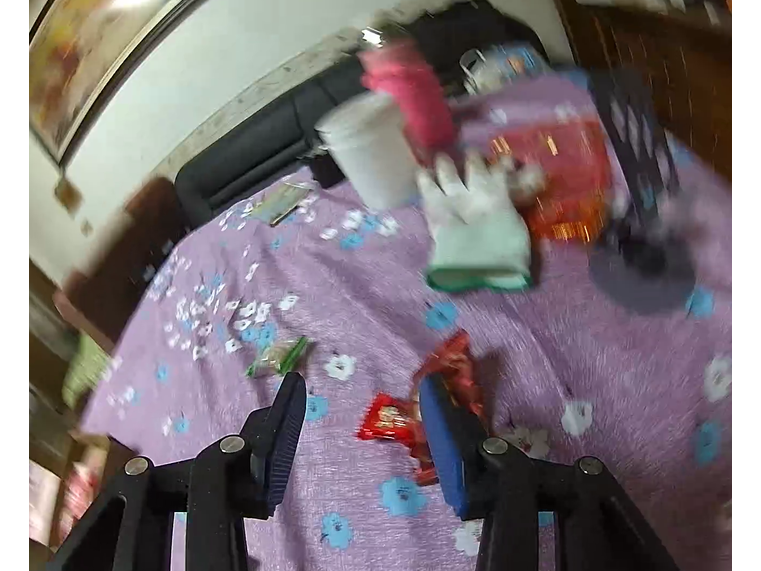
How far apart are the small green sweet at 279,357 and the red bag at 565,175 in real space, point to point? 0.271 m
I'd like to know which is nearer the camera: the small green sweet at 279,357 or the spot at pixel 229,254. The small green sweet at 279,357
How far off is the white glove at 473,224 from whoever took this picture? 0.237 m
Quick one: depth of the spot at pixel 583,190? 0.204 m
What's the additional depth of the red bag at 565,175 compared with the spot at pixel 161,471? 0.165 m
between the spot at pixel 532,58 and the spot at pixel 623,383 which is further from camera The spot at pixel 532,58
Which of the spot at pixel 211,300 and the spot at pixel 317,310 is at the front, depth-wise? The spot at pixel 317,310
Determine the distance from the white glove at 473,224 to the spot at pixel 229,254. 0.384 m
